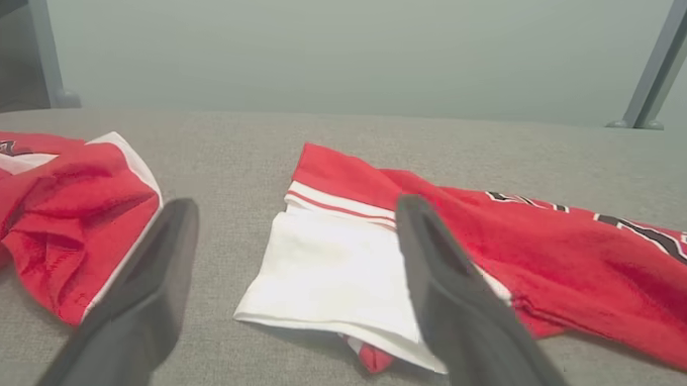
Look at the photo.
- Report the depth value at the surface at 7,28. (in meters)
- It's roughly 1.711 m from the lens.
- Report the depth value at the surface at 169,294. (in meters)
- It's roughly 0.080 m from the lens.
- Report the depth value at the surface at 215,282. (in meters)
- It's roughly 0.296 m from the lens.
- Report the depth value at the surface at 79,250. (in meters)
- It's roughly 0.265 m from the lens.
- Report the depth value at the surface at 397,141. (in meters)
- It's roughly 0.466 m from the lens.
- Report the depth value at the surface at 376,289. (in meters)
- It's roughly 0.279 m from the lens.
